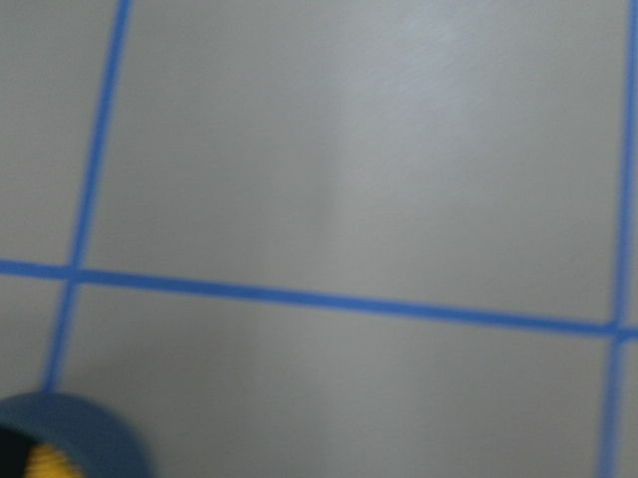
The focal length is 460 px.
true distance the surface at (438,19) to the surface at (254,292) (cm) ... 25.5
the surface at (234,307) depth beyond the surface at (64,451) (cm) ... 7.7
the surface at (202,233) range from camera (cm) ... 33.0
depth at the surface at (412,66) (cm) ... 35.5
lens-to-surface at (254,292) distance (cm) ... 32.9
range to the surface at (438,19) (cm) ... 36.1
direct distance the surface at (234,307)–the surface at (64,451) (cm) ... 12.9
